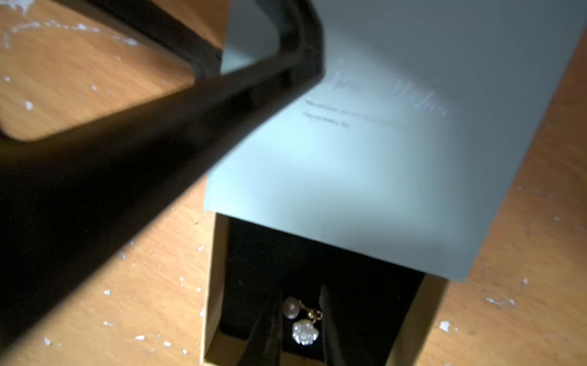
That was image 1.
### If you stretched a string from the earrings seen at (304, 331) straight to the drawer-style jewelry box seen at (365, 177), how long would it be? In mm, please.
About 77 millimetres

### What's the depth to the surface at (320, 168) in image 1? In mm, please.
About 65 millimetres

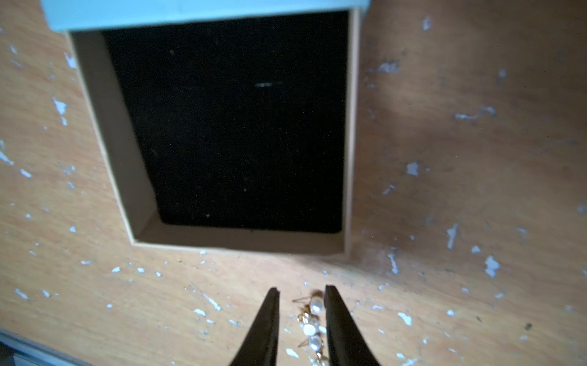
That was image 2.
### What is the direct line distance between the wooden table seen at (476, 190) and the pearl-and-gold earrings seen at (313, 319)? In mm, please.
About 107 millimetres

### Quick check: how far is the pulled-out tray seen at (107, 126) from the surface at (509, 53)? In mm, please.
About 150 millimetres

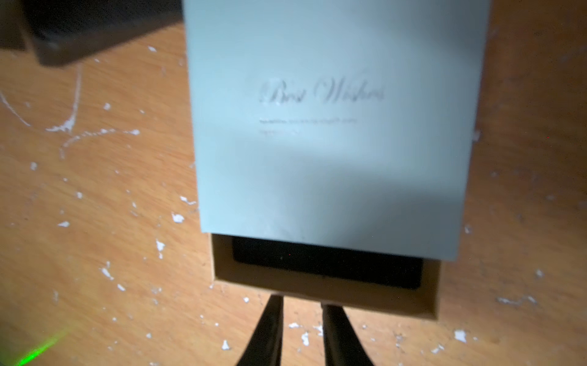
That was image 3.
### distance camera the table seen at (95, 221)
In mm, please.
About 148 millimetres

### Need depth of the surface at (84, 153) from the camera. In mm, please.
About 140 millimetres

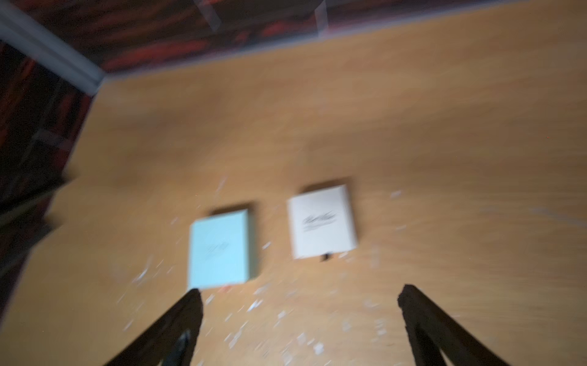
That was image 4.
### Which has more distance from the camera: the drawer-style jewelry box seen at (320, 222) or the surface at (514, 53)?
The surface at (514, 53)

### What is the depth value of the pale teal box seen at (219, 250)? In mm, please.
About 301 millimetres

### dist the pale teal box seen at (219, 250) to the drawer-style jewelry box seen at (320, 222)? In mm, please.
About 154 millimetres

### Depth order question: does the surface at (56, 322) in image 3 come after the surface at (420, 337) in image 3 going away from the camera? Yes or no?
Yes

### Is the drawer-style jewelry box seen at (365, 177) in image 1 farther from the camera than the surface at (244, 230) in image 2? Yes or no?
No

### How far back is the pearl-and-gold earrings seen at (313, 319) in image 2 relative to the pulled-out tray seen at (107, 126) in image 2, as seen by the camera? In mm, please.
About 49 millimetres

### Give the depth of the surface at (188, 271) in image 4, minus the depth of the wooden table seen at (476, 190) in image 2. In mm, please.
253 millimetres

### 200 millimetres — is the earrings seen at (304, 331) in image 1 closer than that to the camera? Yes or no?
Yes

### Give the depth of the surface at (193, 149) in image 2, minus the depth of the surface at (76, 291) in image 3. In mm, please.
-82 millimetres

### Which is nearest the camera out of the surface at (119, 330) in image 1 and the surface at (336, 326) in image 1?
The surface at (336, 326) in image 1

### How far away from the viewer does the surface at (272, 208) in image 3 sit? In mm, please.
About 73 millimetres

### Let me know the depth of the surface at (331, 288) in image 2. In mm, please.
About 92 millimetres

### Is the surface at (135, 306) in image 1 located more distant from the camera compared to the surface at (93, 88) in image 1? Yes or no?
Yes

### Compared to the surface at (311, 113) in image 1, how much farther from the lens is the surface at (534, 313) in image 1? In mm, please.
About 42 millimetres

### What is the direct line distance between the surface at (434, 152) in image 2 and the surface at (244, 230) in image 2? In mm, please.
About 88 millimetres

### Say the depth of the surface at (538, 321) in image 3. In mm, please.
About 93 millimetres

